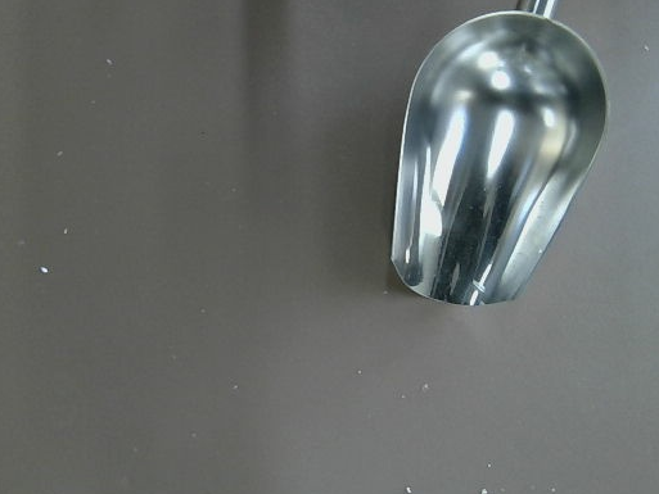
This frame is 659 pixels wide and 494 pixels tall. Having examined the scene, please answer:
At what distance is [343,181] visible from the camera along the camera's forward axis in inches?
12.75

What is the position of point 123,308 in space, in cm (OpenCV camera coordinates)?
(-10.9, 3.3, 31.5)

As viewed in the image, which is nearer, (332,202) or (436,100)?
(436,100)

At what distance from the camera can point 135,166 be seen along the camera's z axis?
32.0 centimetres

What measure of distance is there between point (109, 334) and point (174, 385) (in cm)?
4.4

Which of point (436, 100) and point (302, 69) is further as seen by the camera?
point (302, 69)

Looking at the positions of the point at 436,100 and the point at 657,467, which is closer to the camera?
the point at 436,100

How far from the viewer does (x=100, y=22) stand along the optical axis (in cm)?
32.4

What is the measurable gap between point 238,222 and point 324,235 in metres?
0.047

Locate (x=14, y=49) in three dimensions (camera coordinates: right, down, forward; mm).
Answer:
(-172, -108, 321)

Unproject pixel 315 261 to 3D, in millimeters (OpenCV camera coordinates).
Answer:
(-8, 8, 321)

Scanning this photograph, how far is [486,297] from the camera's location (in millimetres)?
304

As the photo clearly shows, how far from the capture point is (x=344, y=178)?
324mm

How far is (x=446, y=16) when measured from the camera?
33.2 centimetres

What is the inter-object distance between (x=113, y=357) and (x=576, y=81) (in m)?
0.274

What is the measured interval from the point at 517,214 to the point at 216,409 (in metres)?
0.185

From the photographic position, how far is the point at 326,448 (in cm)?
31.5

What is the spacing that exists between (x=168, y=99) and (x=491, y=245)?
0.619 ft

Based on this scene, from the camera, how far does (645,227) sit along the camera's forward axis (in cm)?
32.8

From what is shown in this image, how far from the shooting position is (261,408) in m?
0.315
